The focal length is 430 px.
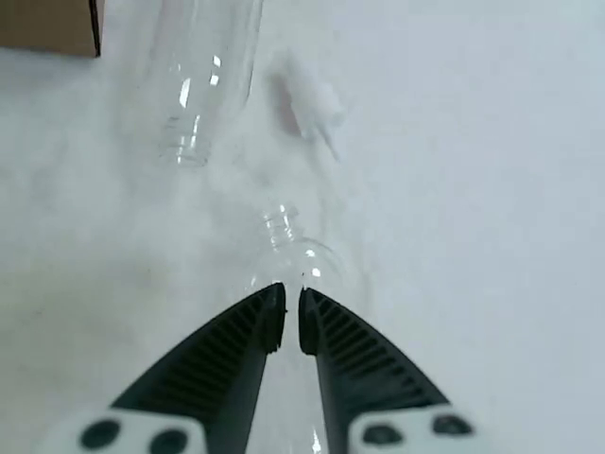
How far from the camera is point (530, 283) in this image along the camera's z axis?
0.823 feet

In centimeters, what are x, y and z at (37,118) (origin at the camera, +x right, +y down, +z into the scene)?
(-10.9, -4.3, 17.0)

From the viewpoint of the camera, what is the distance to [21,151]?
0.540 feet

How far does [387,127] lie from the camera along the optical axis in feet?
0.776

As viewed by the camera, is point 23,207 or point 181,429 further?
point 23,207

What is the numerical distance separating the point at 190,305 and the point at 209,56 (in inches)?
4.65

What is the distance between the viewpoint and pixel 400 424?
77mm

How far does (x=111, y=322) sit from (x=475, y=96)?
0.796 feet

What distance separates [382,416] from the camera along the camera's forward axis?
7.8 centimetres

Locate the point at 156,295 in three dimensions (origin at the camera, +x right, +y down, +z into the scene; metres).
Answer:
(-0.062, 0.027, 0.171)

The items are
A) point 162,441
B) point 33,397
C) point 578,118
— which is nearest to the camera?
point 162,441

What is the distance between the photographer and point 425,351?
0.700ft

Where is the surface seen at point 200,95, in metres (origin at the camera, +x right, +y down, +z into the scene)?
(-0.051, -0.061, 0.198)

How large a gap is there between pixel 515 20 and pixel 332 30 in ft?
0.535

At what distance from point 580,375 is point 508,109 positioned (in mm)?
169

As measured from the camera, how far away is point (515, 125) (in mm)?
280

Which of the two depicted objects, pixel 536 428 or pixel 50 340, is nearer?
pixel 50 340

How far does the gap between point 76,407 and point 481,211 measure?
0.722ft

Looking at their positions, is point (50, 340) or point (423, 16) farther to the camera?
point (423, 16)

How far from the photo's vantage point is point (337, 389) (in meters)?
0.091

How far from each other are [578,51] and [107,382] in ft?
1.273

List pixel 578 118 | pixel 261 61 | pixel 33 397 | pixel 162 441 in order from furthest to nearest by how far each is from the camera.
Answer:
pixel 578 118
pixel 261 61
pixel 33 397
pixel 162 441

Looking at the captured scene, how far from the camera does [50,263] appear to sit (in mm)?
160
